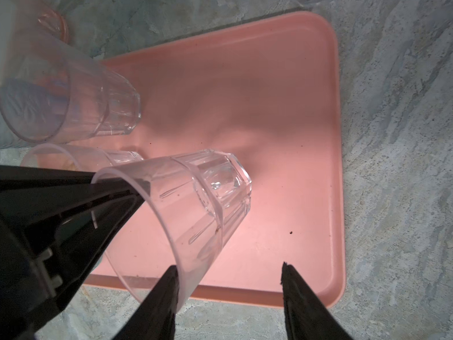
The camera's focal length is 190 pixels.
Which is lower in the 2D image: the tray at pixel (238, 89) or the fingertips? the fingertips
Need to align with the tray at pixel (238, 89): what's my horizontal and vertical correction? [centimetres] 1.2 cm right, 6.2 cm up
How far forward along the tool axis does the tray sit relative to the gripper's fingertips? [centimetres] 15.2 cm
